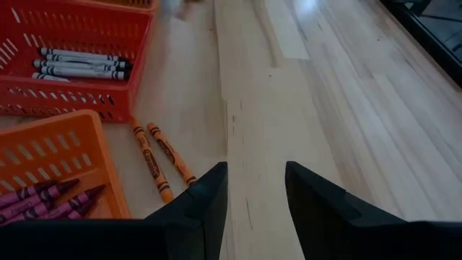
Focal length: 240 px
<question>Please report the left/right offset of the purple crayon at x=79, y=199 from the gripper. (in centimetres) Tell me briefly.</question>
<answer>Approximately 12.1 centimeters left.</answer>
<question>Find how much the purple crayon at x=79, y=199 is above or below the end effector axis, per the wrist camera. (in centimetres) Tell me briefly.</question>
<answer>Shift 5.0 centimeters down to line up.</answer>
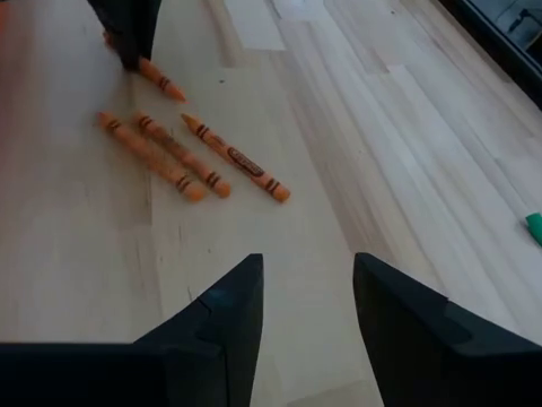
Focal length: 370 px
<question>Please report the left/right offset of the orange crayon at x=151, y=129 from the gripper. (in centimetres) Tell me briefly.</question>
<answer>Approximately 8.9 centimeters left.</answer>
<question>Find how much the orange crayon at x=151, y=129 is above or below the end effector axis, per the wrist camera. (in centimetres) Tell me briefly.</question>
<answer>Shift 1.8 centimeters up to line up.</answer>
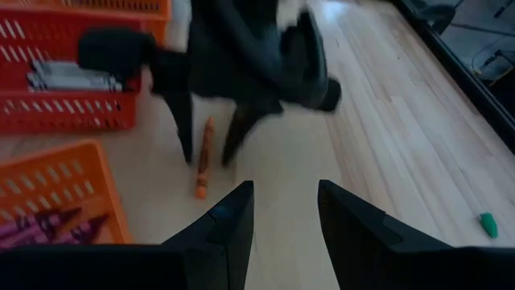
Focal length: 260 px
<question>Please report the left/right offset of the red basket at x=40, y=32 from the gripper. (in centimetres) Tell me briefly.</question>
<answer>Approximately 21.8 centimeters left.</answer>
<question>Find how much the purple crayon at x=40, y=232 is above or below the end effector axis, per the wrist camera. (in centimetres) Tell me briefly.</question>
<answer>Shift 6.1 centimeters down to line up.</answer>
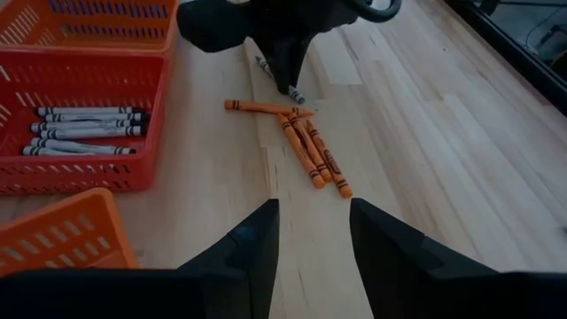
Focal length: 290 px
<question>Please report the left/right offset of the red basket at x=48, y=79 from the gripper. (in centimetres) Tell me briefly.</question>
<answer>Approximately 21.5 centimeters left.</answer>
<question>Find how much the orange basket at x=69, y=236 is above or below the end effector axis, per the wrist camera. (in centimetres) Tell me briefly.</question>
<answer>Shift 4.5 centimeters down to line up.</answer>
